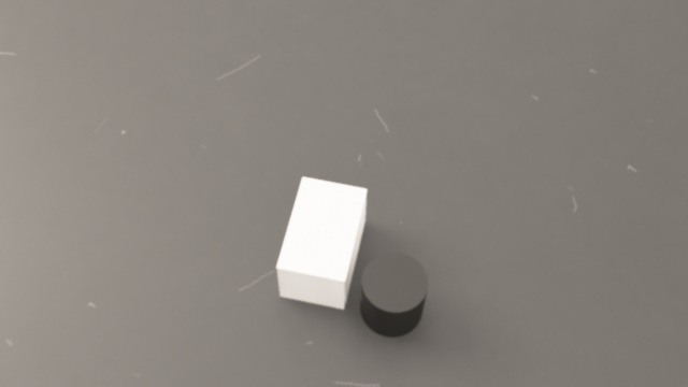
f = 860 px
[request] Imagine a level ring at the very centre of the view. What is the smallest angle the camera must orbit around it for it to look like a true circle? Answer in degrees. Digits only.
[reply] 32
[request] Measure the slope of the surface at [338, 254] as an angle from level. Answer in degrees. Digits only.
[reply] 0
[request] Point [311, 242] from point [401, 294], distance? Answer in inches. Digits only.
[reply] 2.0
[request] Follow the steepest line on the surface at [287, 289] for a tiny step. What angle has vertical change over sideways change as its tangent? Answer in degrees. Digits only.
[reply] 90
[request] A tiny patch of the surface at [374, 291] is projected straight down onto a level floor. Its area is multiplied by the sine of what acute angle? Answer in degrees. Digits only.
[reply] 90
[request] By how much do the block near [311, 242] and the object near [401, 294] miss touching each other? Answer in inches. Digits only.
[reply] 0.3
